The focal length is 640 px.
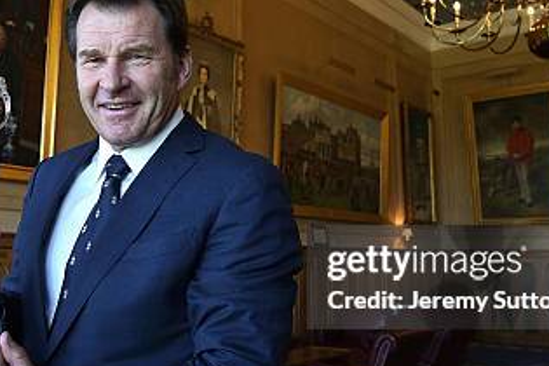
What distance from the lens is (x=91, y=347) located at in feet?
3.34

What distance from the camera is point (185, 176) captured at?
1.09 m

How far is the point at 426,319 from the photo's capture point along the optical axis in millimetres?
11207

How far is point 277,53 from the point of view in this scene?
8704mm

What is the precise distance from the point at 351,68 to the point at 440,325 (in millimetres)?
4642

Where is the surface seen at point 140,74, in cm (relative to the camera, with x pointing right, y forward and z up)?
(-24, 112, 20)

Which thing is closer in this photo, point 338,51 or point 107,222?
point 107,222

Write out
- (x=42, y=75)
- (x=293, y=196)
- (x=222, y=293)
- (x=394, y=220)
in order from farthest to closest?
(x=394, y=220)
(x=293, y=196)
(x=42, y=75)
(x=222, y=293)

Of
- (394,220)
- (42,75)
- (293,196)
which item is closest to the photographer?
(42,75)

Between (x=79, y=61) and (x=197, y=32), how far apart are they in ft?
18.4

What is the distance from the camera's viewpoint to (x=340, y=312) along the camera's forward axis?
938 centimetres

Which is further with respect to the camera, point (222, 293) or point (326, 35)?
point (326, 35)

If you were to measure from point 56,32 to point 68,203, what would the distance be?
15.2ft

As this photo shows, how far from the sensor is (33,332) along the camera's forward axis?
1092 mm

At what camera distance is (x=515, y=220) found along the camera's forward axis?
1229cm

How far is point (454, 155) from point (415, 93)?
5.21 feet

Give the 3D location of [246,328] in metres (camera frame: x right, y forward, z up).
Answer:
(-0.04, 0.95, -0.21)

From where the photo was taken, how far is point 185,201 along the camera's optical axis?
1.05 metres

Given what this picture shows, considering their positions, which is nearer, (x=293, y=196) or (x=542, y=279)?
(x=293, y=196)

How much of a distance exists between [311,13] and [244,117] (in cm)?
238

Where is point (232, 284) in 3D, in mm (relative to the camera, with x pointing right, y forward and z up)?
(-66, 988, -157)

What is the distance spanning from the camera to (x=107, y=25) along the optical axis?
3.68ft

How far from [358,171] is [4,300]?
909 centimetres
